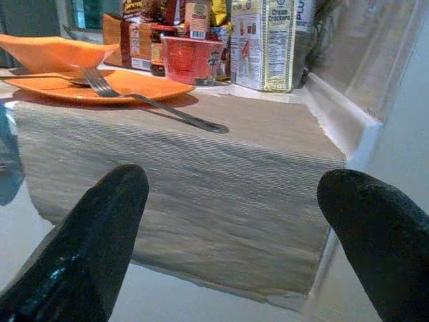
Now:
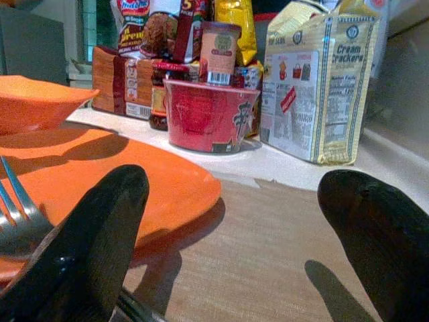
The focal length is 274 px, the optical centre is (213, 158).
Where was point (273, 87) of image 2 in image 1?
[237, 41]
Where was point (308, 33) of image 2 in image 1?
[254, 1]
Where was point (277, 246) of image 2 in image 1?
[220, 108]
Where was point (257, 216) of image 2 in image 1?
[214, 102]
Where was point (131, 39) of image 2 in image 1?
[133, 7]
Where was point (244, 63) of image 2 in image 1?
[217, 24]
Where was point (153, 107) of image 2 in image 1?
[153, 59]
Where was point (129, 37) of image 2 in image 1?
[131, 5]
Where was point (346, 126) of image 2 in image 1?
[283, 65]
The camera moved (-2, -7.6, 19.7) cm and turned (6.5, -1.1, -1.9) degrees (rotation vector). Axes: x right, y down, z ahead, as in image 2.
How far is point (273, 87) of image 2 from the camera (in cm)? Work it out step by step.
Match in image 1: (237, 41)
Lens distortion: small
With the camera's turn undone = (237, 41) rotated by (-6.5, 1.1, 1.9) degrees = (244, 77)
Shift in x = 244 - 273 = -29 px
Pixels from centre = 244 - 213 = 31 px
Depth = (focal length * move right - pixels from centre * move ahead) / shift = (274 * (-2) - 31 * 19.7) / (-29) = (-548 - 610.7) / (-29) = -1158.7 / (-29) = 40.0 cm
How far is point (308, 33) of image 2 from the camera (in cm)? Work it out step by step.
Match in image 1: (254, 1)
Lens distortion: small
With the camera's turn undone = (254, 1) rotated by (-6.5, 1.1, 1.9) degrees = (261, 41)
Shift in x = 261 - 308 = -47 px
Pixels from centre = 261 - 213 = 48 px
Depth = (focal length * move right - pixels from centre * move ahead) / shift = (274 * (-2) - 48 * 19.7) / (-47) = (-548 - 945.6) / (-47) = -1493.6 / (-47) = 31.8 cm
